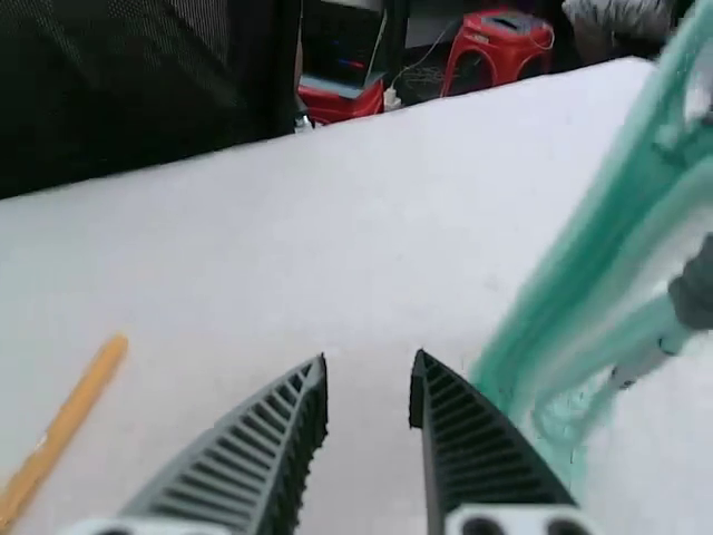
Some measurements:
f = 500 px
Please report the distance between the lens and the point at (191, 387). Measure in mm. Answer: 271 mm.
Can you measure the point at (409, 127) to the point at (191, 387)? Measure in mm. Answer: 309 mm.
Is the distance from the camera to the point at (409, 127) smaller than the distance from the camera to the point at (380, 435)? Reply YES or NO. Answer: NO.
